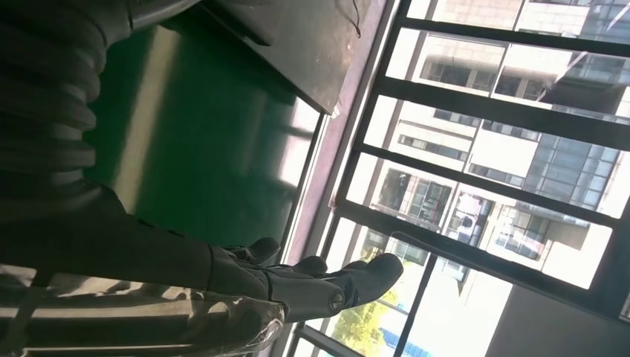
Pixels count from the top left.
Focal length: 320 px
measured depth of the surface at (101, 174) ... 334 millimetres
